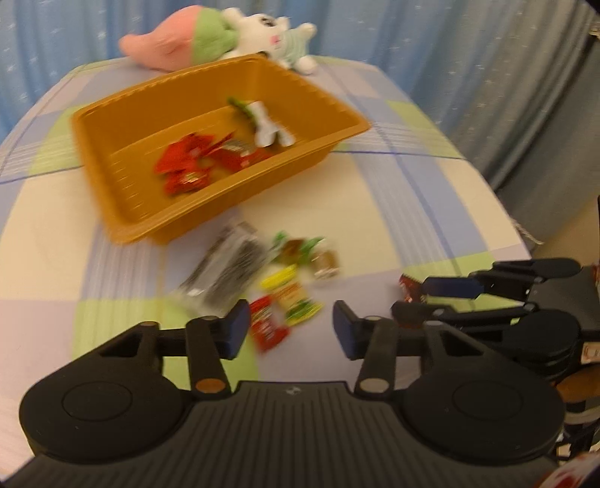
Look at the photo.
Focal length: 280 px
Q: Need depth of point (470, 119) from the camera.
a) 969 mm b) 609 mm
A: a
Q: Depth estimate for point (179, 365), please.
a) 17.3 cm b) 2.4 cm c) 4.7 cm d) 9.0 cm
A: a
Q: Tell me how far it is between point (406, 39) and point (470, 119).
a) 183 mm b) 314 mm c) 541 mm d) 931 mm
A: c
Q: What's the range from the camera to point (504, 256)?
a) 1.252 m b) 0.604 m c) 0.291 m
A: c
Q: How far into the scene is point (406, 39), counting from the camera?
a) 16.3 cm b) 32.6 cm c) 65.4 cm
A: c
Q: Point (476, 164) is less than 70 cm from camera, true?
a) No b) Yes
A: a
